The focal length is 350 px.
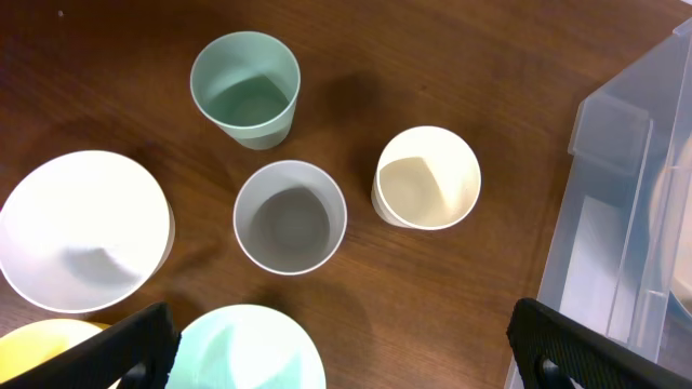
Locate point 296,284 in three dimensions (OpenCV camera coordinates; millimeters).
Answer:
(-44, 79, 311)

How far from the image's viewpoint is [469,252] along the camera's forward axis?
1.090 feet

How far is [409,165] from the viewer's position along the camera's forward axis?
0.33m

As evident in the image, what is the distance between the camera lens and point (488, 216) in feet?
1.12

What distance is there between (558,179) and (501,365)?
0.625 feet

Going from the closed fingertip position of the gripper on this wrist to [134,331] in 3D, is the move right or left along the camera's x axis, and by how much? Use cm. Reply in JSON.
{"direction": "left", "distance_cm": 4.6}

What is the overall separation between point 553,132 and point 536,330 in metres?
0.34

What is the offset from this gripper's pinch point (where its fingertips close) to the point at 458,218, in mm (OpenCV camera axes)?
(81, -17, 153)

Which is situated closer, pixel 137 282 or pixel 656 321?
pixel 656 321

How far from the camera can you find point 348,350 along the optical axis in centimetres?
30.5

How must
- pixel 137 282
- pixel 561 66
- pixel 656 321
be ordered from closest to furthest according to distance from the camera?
pixel 656 321, pixel 137 282, pixel 561 66

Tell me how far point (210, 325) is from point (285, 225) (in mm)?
101

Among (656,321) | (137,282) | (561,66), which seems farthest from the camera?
(561,66)

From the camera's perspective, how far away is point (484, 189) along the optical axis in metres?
0.34

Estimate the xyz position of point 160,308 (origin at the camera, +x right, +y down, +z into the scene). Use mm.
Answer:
(-47, 29, 89)

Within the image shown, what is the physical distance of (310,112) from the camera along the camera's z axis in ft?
1.12

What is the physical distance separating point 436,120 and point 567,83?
0.16m

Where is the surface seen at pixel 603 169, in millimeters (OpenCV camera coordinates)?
(267, -27, 361)

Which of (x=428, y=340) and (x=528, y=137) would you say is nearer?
(x=428, y=340)

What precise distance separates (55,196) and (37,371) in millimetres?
287

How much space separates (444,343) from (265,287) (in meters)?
0.17

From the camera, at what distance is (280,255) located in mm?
309

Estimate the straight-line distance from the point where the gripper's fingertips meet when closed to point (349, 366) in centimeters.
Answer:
23.7

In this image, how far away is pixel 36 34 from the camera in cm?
33.0

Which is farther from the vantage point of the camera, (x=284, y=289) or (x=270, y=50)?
(x=284, y=289)

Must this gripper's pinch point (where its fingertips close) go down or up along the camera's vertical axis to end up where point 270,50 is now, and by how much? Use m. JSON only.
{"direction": "up", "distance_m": 0.145}

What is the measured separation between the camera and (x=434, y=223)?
295 millimetres
